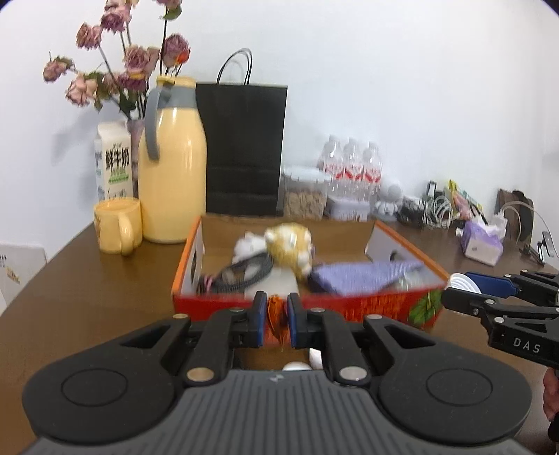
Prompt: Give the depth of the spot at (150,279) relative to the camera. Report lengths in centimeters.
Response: It's about 35.1 centimeters away.

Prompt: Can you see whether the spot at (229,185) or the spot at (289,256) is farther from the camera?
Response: The spot at (229,185), by depth.

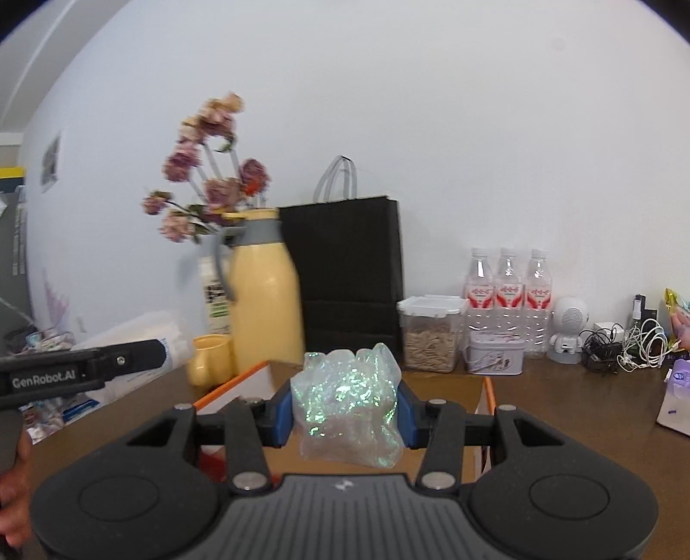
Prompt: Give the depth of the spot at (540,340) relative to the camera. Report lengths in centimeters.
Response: It's about 56.9 centimeters away.

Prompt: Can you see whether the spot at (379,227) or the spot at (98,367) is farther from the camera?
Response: The spot at (379,227), by depth.

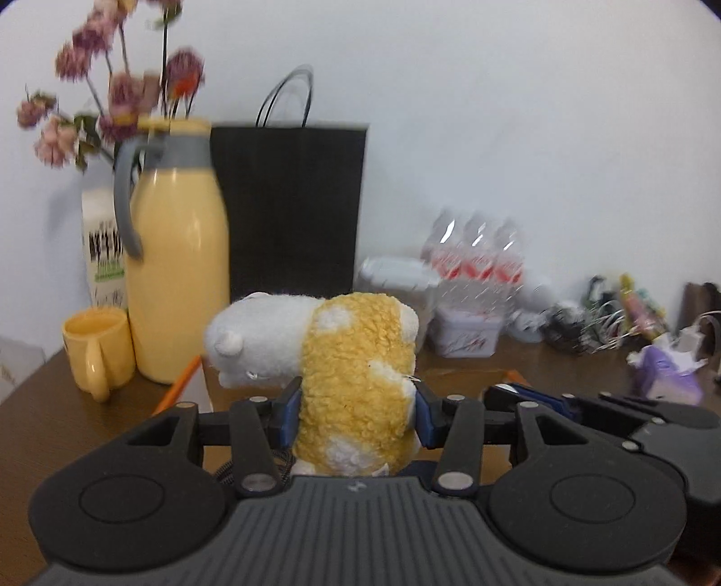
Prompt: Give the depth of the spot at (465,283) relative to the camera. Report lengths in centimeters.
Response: It's about 56.8 centimeters away.

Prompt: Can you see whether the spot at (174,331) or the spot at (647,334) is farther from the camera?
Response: The spot at (647,334), by depth.

